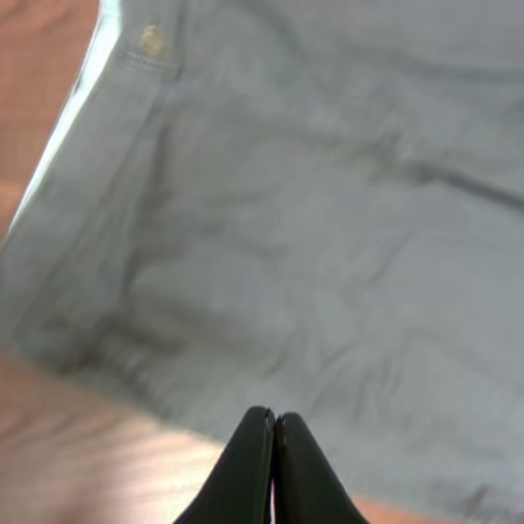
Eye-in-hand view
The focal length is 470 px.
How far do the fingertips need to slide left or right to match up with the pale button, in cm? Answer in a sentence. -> It comes to 8.8 centimeters to the left.
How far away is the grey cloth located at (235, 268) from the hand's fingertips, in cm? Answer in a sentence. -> The gap is 26.3 centimeters.
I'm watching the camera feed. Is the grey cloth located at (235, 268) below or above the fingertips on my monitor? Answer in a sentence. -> The grey cloth located at (235, 268) appears above the fingertips in the image.
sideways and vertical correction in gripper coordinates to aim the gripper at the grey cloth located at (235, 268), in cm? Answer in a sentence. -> It's 3.1 centimeters to the left and 8.7 centimeters down.
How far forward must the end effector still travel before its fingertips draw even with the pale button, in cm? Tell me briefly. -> Still 29.0 centimeters.
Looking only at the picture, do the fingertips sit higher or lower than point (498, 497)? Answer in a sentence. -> In the picture, the fingertips appear higher than point (498, 497).
